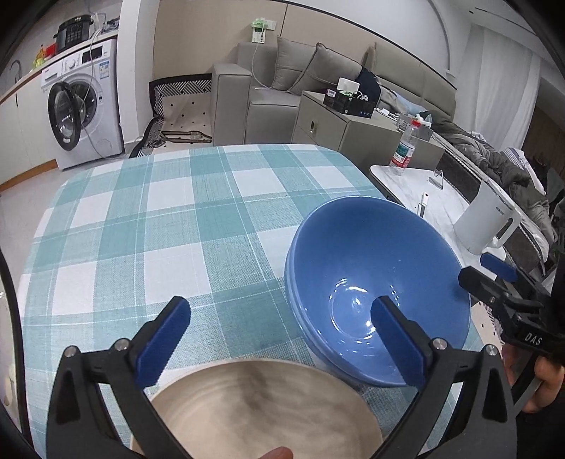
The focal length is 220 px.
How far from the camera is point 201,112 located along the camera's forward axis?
1585 mm

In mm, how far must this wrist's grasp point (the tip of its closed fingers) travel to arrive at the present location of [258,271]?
120

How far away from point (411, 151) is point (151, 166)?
79.8 cm

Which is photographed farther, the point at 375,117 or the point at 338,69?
the point at 338,69

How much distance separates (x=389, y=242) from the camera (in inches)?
8.04

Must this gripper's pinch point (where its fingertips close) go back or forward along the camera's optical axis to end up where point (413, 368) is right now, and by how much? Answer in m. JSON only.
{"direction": "back", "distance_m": 0.071}

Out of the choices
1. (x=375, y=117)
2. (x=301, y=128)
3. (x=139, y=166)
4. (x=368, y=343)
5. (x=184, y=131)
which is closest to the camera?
(x=368, y=343)

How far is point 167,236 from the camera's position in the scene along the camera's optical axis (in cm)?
25.5

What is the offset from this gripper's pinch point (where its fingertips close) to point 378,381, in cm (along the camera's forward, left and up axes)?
(-3.8, -5.5, -4.8)

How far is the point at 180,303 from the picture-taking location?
95mm

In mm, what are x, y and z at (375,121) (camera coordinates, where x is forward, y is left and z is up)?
(725, -378, 455)

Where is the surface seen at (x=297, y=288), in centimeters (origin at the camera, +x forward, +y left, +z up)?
(12.8, -1.0, -3.2)

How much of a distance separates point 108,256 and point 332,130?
0.797 meters

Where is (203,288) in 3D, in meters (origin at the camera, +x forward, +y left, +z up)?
(0.218, 0.084, -0.058)

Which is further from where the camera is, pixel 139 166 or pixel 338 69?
pixel 338 69

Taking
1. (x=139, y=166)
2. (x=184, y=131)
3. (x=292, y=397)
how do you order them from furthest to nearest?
(x=184, y=131) > (x=139, y=166) > (x=292, y=397)

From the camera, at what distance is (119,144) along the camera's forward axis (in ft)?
3.490

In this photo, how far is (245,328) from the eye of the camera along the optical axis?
0.653ft

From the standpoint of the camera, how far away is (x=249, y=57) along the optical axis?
1234 millimetres

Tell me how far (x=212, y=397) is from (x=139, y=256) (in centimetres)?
18.3

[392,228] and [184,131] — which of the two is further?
[184,131]

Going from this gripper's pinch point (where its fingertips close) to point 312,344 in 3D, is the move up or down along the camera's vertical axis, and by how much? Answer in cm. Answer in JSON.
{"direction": "down", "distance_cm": 3.0}

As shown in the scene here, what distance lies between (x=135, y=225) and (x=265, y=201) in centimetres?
20.0

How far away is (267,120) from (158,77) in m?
1.127

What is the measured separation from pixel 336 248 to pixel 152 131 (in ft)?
5.605

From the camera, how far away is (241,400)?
0.138 m

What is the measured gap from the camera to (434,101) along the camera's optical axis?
6.252 ft
